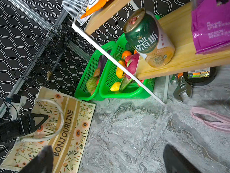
### Say the depth of the wrench seen at (182,88). Give it in millimetres. Number only.
377

### How far left or right of the fingertips is the wrench seen at (182,88), in millimetres? Number only. Count left as positive.
-234

